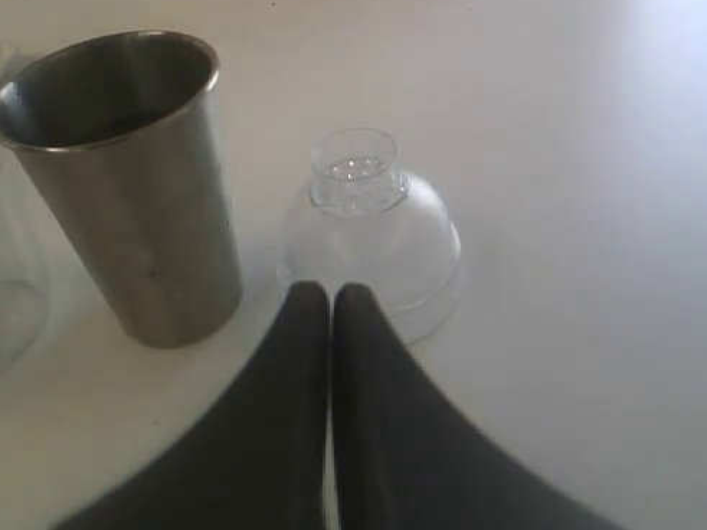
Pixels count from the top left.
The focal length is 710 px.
> how far is the hand from the stainless-steel tumbler at (107,121) at the finger tips
The separation between the fingertips and the stainless-steel tumbler at (107,121) measures 9.0 inches.
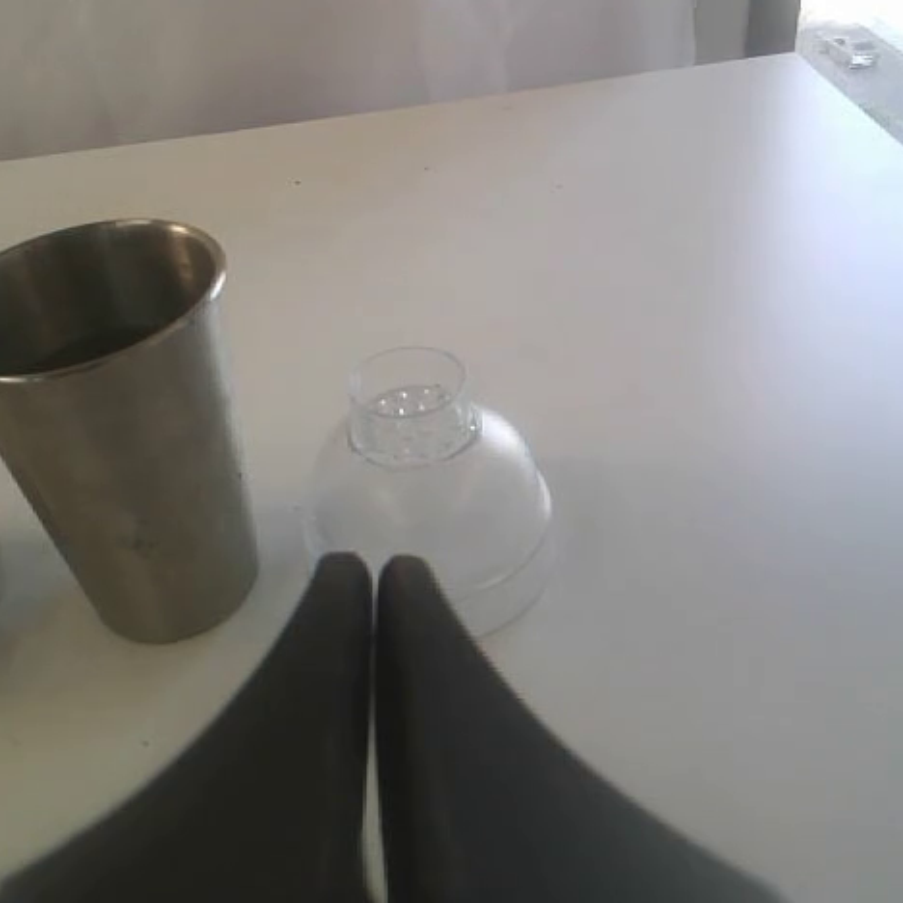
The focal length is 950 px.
> how far is the hand from the stainless-steel tumbler at (78,342) at the finger tips
The separation between the fingertips and the stainless-steel tumbler at (78,342) measures 9.0 inches.
